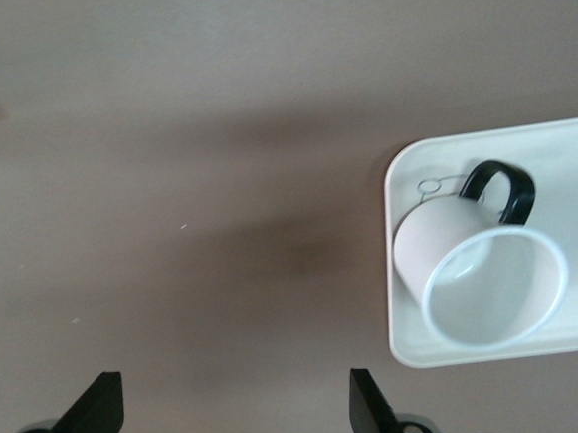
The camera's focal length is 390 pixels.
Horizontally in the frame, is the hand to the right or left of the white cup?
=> Left
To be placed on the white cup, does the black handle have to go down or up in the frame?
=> Down
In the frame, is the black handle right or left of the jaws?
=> Right
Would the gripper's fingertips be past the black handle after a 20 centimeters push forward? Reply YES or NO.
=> YES
